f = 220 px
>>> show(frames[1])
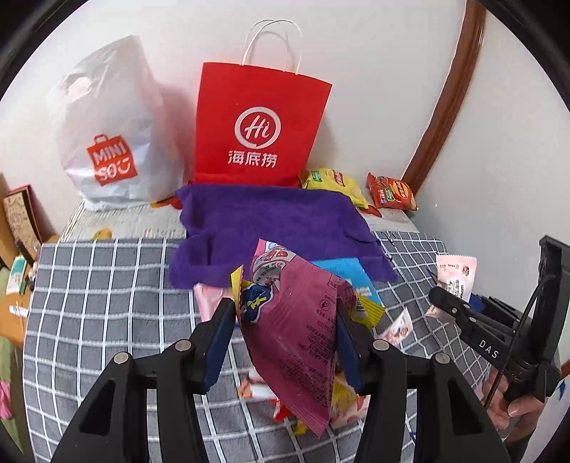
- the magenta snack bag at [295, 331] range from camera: 9.2 centimeters
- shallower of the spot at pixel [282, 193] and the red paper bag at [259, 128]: The red paper bag at [259, 128]
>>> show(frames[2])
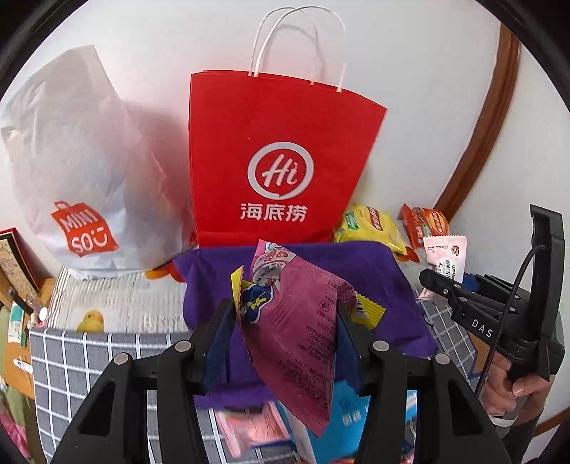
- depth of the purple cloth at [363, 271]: 36.9 centimeters
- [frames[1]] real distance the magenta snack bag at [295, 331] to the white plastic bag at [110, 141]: 38.4 centimeters
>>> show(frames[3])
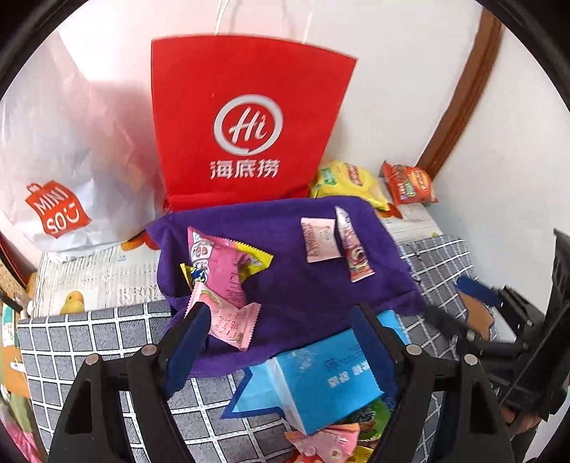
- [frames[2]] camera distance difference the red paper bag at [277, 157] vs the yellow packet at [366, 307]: 11.4 centimeters
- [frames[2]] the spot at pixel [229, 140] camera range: 21.9 centimeters
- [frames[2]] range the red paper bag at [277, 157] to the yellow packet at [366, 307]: 19.6 centimeters
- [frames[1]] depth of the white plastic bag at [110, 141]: 24.4 centimeters
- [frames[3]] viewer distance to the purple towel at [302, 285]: 29.1 centimeters
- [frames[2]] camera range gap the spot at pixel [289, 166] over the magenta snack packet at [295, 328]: 16.7 centimeters
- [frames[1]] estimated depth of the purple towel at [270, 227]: 39.9 centimeters
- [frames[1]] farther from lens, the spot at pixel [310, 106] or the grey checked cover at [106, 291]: The spot at pixel [310, 106]
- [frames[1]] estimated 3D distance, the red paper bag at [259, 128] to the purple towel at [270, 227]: 18.8 centimeters
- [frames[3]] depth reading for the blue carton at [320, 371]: 17.9 centimeters
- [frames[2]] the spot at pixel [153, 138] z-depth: 26.7 centimeters
